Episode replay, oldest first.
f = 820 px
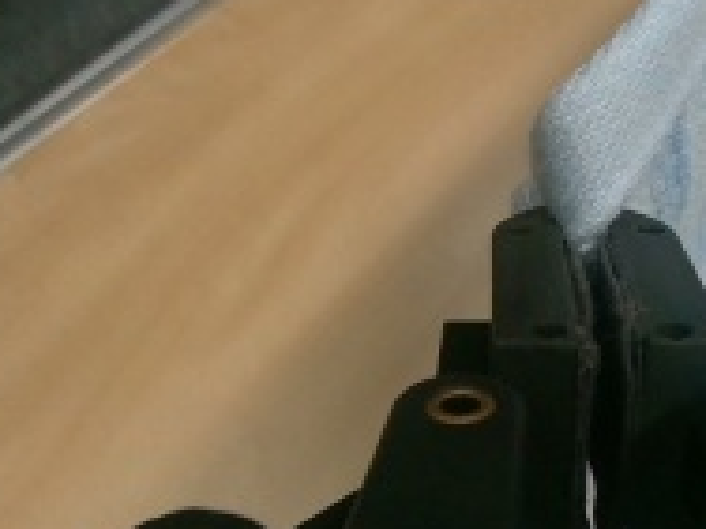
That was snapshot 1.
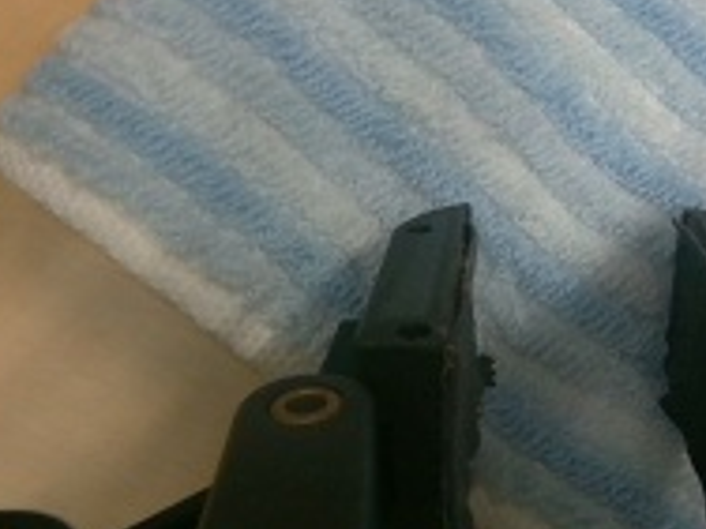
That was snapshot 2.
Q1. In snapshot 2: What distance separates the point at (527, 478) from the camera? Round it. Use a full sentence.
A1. The point at (527, 478) lies at roughly 10 cm from the camera.

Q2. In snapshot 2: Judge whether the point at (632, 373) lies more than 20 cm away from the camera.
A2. No

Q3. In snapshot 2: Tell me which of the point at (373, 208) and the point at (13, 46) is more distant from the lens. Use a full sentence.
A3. Comparing the point at (373, 208) with the point at (13, 46), the object at greater depth is the point at (13, 46).

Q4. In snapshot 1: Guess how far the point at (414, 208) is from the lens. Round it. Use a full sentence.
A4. From where the picture was taken, the point at (414, 208) is about 35 cm away.

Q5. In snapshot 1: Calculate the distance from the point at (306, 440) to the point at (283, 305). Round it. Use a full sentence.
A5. Going straight from the point at (306, 440) to the point at (283, 305) covers 6 cm.

